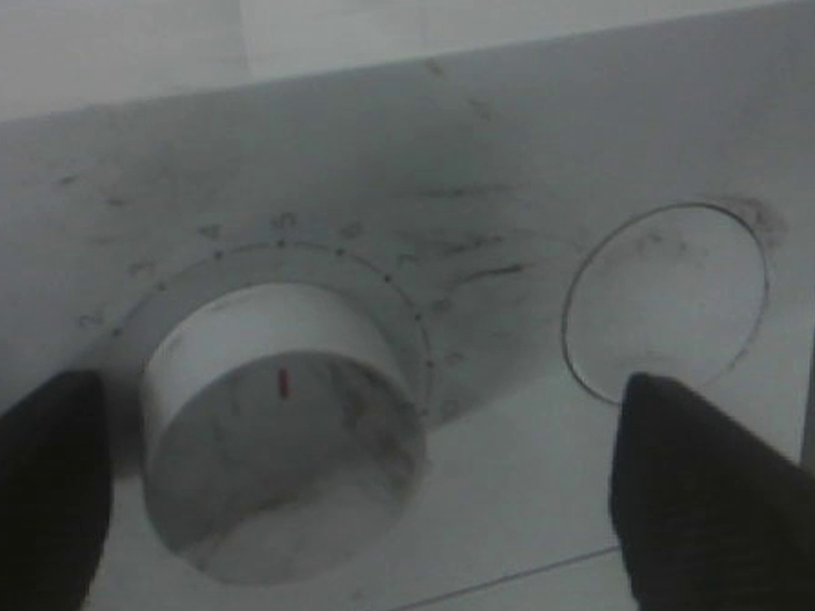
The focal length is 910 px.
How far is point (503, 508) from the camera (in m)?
0.149
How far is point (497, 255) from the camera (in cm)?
13.1
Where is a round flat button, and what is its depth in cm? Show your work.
Position in the image: (664, 306)
Edge pixels: (565, 324), (765, 274)
Size in pixels = √((765 - 565)² + (324 - 274)²) = 206 px
Real size ≈ 3.4 cm
Distance = focal length × real size / size in pixels = 910 × 3.4 / 206 = 15.0 cm
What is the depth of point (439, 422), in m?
0.139
